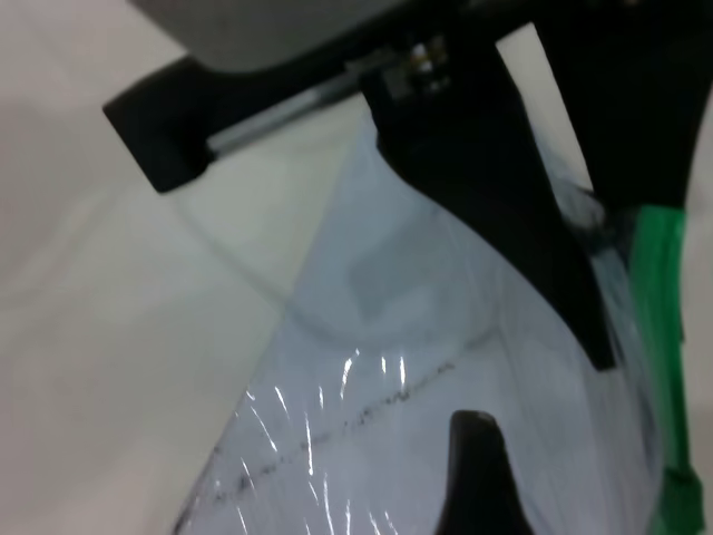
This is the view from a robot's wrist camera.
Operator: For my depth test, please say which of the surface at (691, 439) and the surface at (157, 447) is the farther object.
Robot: the surface at (157, 447)
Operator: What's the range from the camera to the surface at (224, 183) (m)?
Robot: 0.350 metres
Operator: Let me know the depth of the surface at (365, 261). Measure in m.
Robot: 0.323 metres
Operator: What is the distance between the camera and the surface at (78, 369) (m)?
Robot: 0.344 metres
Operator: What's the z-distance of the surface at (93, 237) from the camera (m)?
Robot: 0.360 metres
